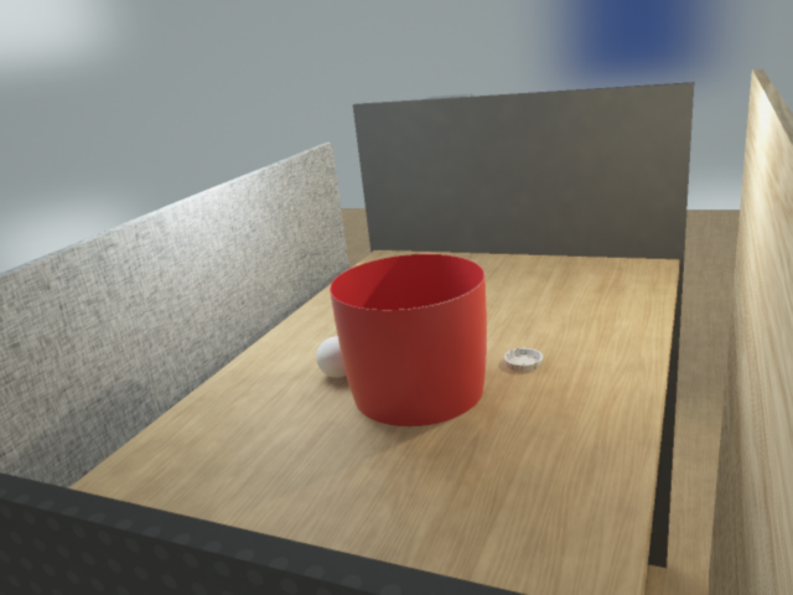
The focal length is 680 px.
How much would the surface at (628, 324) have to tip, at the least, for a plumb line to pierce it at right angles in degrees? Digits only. 0
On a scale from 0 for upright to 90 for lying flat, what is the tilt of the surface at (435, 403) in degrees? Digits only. 7
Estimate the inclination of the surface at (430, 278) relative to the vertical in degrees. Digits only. 1
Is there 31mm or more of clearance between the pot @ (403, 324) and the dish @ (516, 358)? yes
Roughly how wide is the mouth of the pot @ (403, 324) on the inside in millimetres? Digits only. 246
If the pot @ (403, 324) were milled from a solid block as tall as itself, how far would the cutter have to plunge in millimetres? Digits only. 200
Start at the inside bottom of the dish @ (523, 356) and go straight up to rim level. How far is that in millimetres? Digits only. 12
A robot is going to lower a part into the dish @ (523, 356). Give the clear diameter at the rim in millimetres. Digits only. 60
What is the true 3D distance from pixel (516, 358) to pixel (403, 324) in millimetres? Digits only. 329
